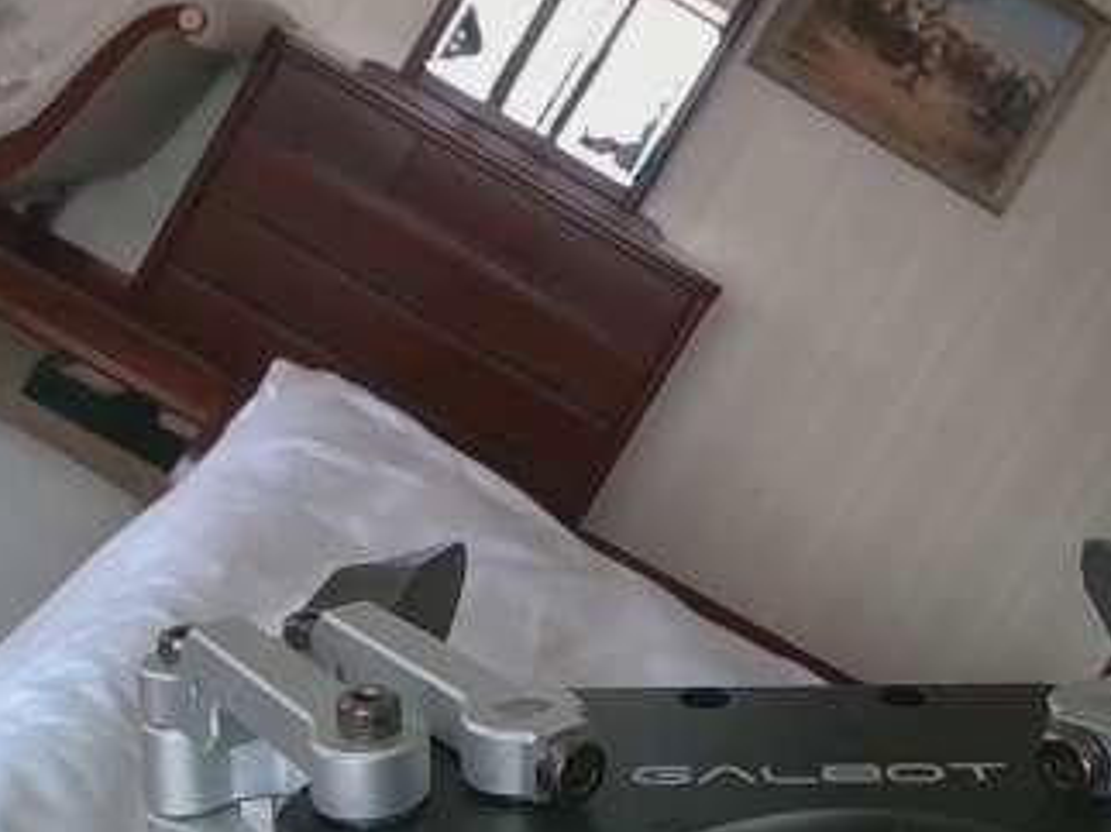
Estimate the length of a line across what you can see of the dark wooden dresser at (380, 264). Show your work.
Physical span ≈ 112.6 cm
Edges: (205, 161), (637, 417)
Span in the image = √((637 − 205)² + (417 − 161)²) = 502 px
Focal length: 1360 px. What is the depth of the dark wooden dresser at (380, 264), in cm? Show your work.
Depth = focal length × physical span ÷ span in the image = 1360 × 112.6 ÷ 502 = 305.1 cm
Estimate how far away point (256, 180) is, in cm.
301.1
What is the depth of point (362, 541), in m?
1.282
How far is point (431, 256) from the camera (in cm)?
306.0
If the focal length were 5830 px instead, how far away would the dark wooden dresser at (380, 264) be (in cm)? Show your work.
Depth = focal length × physical span ÷ span in the image = 5830 × 112.6 ÷ 502 = 1307.7 cm
